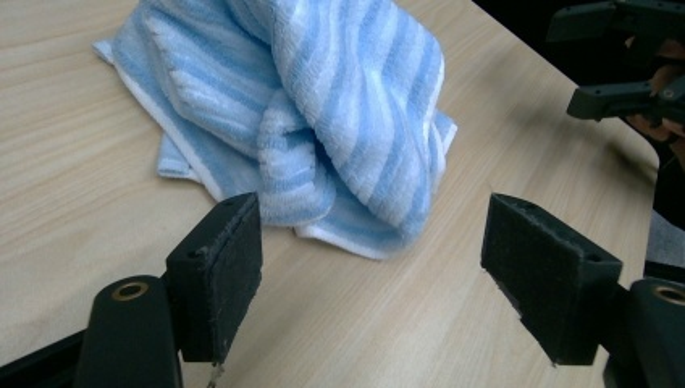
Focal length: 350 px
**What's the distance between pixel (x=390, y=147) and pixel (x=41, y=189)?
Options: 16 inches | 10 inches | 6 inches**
6 inches

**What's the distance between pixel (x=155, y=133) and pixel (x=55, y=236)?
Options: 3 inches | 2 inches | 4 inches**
3 inches

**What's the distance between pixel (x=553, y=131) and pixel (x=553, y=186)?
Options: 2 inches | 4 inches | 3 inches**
3 inches

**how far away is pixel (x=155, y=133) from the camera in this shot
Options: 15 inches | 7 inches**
7 inches

